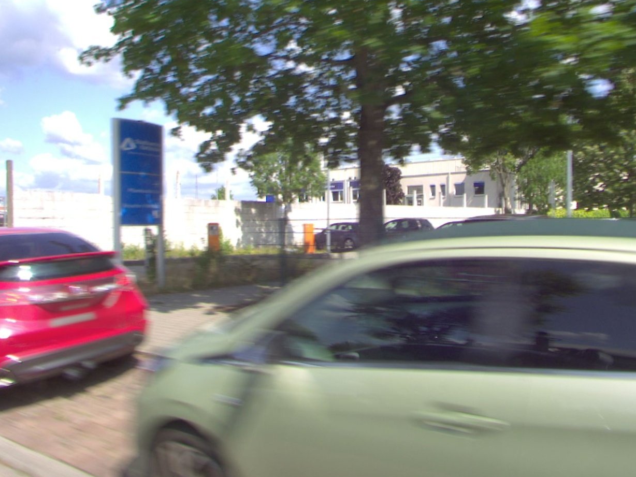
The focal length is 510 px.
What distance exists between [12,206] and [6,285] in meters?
16.2

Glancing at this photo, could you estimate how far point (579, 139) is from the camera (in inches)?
394

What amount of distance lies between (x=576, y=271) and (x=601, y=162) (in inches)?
911

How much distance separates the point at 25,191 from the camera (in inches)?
720

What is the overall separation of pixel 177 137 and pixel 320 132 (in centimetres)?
456

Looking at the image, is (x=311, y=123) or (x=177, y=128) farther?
(x=311, y=123)

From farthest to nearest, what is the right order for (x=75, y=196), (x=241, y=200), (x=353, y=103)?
(x=241, y=200)
(x=75, y=196)
(x=353, y=103)

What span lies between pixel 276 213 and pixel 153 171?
653 inches

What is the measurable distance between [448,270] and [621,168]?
74.1 feet

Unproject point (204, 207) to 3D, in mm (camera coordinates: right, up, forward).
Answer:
(-5229, 1383, 23651)

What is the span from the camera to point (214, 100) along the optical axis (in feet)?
25.6

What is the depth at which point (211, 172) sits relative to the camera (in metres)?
10.1

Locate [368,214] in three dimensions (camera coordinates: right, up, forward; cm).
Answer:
(85, 39, 851)

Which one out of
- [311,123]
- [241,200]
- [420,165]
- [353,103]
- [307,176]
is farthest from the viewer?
[420,165]

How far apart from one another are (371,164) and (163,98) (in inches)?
136

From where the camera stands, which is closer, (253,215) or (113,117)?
(113,117)

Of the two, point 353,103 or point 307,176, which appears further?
point 307,176

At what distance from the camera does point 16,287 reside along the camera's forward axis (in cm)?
412

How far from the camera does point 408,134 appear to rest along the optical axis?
405 inches

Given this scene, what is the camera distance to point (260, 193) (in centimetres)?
2438

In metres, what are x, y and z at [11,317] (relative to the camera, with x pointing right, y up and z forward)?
(-2.40, -0.59, 4.07)

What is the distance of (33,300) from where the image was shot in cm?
416

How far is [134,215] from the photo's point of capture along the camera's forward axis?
995cm
